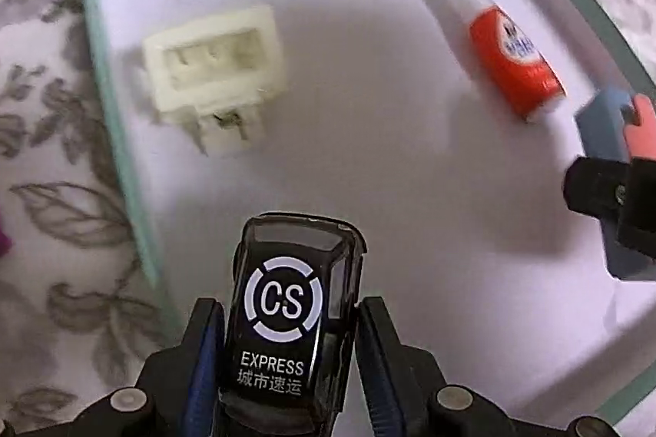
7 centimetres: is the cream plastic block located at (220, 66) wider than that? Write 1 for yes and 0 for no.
0
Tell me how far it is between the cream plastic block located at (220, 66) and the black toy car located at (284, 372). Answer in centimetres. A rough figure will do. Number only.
11
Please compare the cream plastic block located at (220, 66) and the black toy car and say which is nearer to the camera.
black toy car
